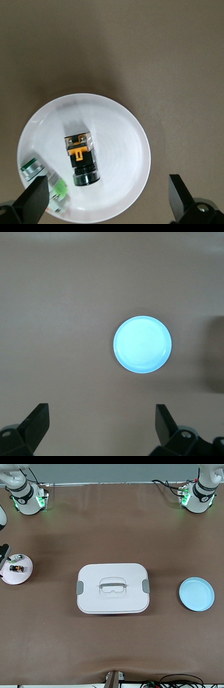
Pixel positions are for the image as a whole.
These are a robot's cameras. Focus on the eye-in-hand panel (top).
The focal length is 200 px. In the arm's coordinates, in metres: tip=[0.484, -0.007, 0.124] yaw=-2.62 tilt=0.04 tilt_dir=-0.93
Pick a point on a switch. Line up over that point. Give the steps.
Switch: pixel (80, 158)
Where the gripper would land: (113, 139)
Gap right in the image ≈ -0.041 m
Gap up in the image ≈ -0.015 m
Image right, in the arm's axes = (cos(yaw), sin(yaw)) = (cos(-2.62), sin(-2.62)) = (-0.867, -0.498)
Image up, in the arm's axes = (-sin(yaw), cos(yaw)) = (0.498, -0.867)
Move = gap right · image right + gap up · image up = -0.041 · (-0.867, -0.498) + (-0.015) · (0.498, -0.867) = (0.028, 0.033) m
Goal = tip + move = (0.484, -0.007) + (0.028, 0.033) = (0.512, 0.026) m
Length of the move = √(0.028² + 0.033²) = 0.043 m
Already lined up (within 0.02 m)? 0.043 ≥ 0.02, so no
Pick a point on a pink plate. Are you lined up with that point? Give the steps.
Pink plate: pixel (115, 161)
Where the gripper would land: (113, 139)
Gap right in the image ≈ 0.002 m
Gap up in the image ≈ -0.031 m
Image right, in the arm's axes = (cos(yaw), sin(yaw)) = (cos(-2.62), sin(-2.62)) = (-0.867, -0.498)
Image up, in the arm's axes = (-sin(yaw), cos(yaw)) = (0.498, -0.867)
Move = gap right · image right + gap up · image up = 0.002 · (-0.867, -0.498) + (-0.031) · (0.498, -0.867) = (-0.017, 0.026) m
Goal = tip + move = (0.484, -0.007) + (-0.017, 0.026) = (0.467, 0.019) m
Length of the move = √((-0.017)² + 0.026²) = 0.031 m
Lined up (within 0.02 m)? 0.031 ≥ 0.02, so no
